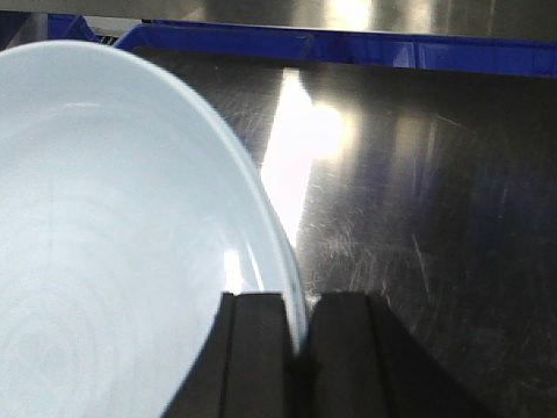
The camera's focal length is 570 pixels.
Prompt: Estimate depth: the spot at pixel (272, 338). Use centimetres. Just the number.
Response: 9.4

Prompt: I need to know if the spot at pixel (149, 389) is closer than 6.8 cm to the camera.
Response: no

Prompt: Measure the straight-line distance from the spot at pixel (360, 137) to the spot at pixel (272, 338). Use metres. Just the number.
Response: 0.386

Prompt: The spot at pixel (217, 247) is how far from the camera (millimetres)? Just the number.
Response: 148

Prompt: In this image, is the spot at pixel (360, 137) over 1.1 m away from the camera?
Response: no

